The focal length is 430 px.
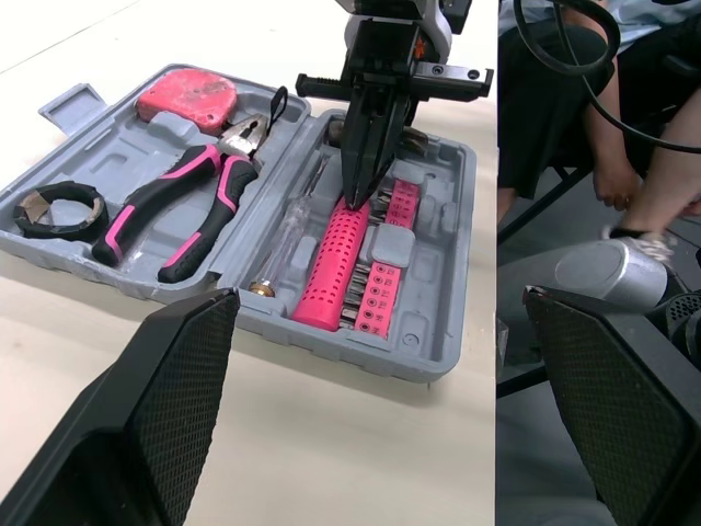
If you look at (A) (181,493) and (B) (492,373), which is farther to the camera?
(B) (492,373)

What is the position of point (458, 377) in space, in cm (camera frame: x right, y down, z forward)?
(5.5, 5.6, 21.2)

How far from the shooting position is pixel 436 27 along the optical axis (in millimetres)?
234

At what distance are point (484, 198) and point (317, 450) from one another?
213 millimetres

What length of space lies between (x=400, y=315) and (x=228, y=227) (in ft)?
0.35

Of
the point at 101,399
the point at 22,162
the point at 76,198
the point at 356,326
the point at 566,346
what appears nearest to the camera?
the point at 101,399

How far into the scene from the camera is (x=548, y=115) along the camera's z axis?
0.84 metres

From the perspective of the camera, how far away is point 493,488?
0.18 meters

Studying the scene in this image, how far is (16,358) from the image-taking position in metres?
0.19

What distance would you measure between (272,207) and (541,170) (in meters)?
0.81

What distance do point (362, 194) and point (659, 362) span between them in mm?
192

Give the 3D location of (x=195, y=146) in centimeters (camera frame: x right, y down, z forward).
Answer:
(-9.8, -7.6, 27.5)

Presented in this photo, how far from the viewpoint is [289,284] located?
0.735 feet

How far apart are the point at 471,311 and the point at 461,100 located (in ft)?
0.39

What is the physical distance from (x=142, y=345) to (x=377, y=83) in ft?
0.70

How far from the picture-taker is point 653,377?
0.202 feet

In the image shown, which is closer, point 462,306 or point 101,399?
point 101,399

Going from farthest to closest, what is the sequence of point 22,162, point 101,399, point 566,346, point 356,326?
1. point 22,162
2. point 356,326
3. point 566,346
4. point 101,399

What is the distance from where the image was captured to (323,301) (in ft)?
0.69

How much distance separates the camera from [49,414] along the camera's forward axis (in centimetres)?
17.5

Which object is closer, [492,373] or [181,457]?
[181,457]

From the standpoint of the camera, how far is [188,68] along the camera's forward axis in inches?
12.85

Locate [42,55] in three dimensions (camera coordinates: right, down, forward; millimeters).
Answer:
(-262, -179, 363)
